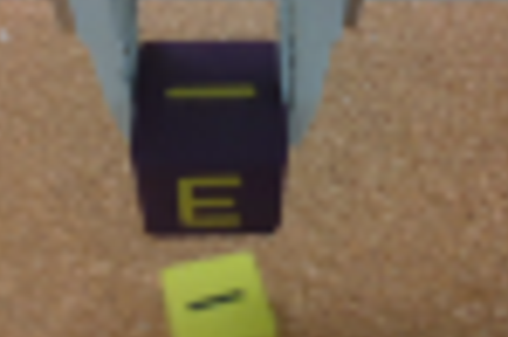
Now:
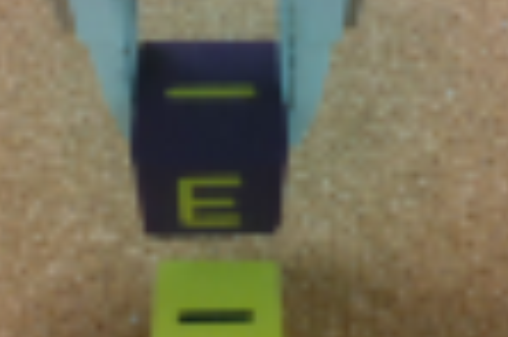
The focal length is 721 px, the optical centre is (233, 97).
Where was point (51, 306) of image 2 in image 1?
[72, 332]
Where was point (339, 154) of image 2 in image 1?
hidden
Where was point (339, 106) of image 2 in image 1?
hidden
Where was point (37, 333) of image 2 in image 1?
out of view
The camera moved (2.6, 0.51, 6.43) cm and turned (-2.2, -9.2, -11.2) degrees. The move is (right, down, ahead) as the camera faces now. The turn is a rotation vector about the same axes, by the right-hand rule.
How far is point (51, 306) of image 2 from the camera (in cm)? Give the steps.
In image 1: (72, 332)
Lens distortion: small
With the camera's turn undone = (72, 332) rotated by (2.2, 9.2, 11.2) degrees = (153, 273)
Parallax in x = 153 − 51 = 102 px
Pixels from centre = 153 − 233 = -80 px
Depth = (focal length × move right − pixels from centre × move ahead) ÷ parallax = (721 × 2.6 − (-80) × 6.43) ÷ 102 = (1874.6 − (-514.4)) ÷ 102 = 2389 ÷ 102 = 23.4 cm
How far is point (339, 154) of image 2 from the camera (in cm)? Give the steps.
In image 1: hidden, so can't triangulate
Depth ≈ 27.6 cm
